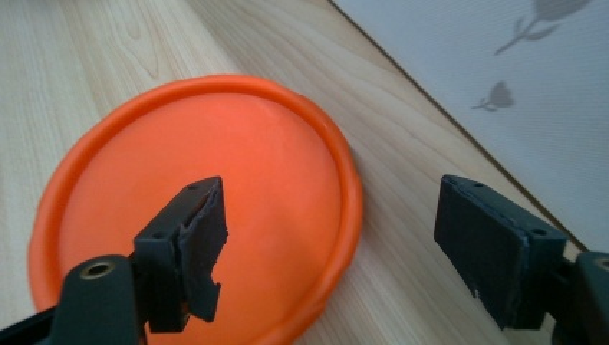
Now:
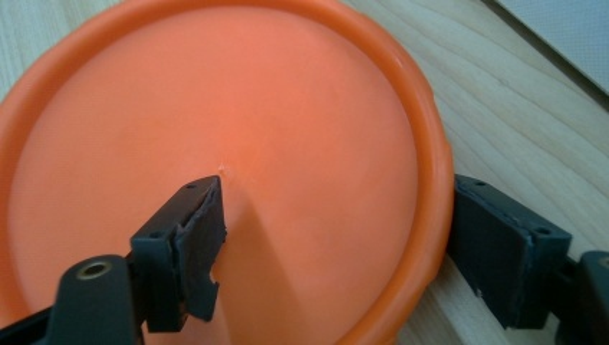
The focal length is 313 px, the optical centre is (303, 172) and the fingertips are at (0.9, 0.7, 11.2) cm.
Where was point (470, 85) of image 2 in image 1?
[390, 138]
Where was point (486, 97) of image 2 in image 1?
[400, 146]
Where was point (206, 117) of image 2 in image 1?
[198, 167]
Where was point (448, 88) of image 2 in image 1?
[374, 141]
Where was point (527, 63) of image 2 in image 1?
[431, 121]
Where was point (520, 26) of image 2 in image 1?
[425, 94]
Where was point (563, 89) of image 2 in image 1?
[455, 140]
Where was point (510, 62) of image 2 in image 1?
[419, 120]
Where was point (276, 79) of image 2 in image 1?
[248, 140]
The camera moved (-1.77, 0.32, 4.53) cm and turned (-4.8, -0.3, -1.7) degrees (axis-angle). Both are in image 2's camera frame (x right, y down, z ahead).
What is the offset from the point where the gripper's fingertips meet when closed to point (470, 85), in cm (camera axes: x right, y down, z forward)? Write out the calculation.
Same point in image 1: (390, 138)
Lens distortion: small
Without the rotation = (390, 138) rotated by (4.8, 0.3, 1.7) degrees = (394, 114)
Disparity in x = 394 - 470 = -76 px
Pixels from centre = 394 - 303 = 91 px
Depth = (focal length · move right - pixels from centre · move ahead) / disparity = (313 · (-1.77) - 91 · 4.53) / (-76) = (-554.01 - 412.23) / (-76) = -966.24 / (-76) = 12.7 cm
Right of the camera = (x - centre x) · depth / focal length = (470 - 303) · 12.7 / 313 = 6.8 cm
Down from the camera = (y - centre y) · depth / focal length = (85 - 172) · 12.7 / 313 = -3.5 cm
Offset = (right, down, depth) - fingertips = (6.8, -3.5, 12.7) - (0.9, 0.7, 11.2) = (5.9, -4.2, 1.5) cm
Is that point where the fingertips would close? no
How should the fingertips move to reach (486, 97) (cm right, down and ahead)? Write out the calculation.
Same point in image 1: (400, 146)
Lens distortion: small
Without the rotation = (400, 146) rotated by (4.8, 0.3, 1.7) degrees = (404, 122)
Disparity in x = 404 - 486 = -82 px
Pixels from centre = 404 - 303 = 101 px
Depth = (focal length · move right - pixels from centre · move ahead) / disparity = (313 · (-1.77) - 101 · 4.53) / (-82) = (-554.01 - 457.53) / (-82) = -1011.54 / (-82) = 12.3 cm
Right of the camera = (x - centre x) · depth / focal length = (486 - 303) · 12.3 / 313 = 7.2 cm
Down from the camera = (y - centre y) · depth / focal length = (97 - 172) · 12.3 / 313 = -2.9 cm
Offset = (right, down, depth) - fingertips = (7.2, -2.9, 12.3) - (0.9, 0.7, 11.2) = (6.3, -3.6, 1.1) cm
Is that point where the fingertips would close? no
